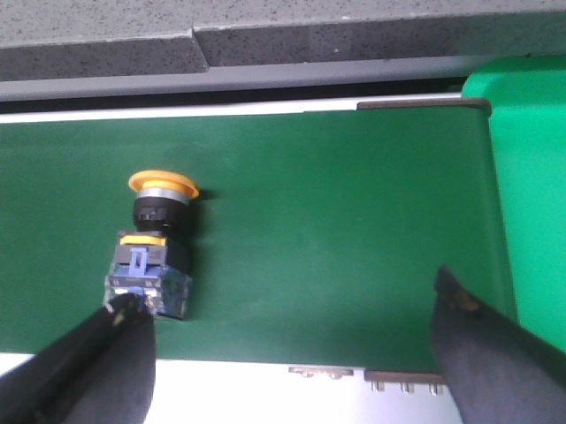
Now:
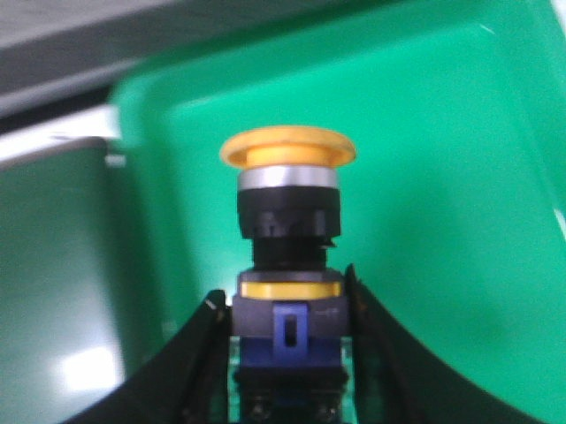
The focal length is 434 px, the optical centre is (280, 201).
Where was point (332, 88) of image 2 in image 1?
out of view
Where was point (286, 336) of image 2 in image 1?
moved
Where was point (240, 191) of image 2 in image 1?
moved
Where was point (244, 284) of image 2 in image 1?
moved
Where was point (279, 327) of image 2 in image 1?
moved
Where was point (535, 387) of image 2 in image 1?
out of view
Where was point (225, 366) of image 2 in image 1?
on the gripper
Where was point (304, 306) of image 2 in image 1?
moved
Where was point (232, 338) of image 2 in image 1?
on the gripper
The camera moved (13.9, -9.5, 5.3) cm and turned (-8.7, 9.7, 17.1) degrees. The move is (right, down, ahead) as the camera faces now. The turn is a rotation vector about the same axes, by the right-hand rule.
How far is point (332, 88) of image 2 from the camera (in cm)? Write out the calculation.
Same point in image 1: out of view, so can't triangulate
Depth by eye ≈ 28.0 cm
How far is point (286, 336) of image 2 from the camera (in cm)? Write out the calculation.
Same point in image 1: it moved, so can't triangulate
Depth by eye ≈ 9.1 cm
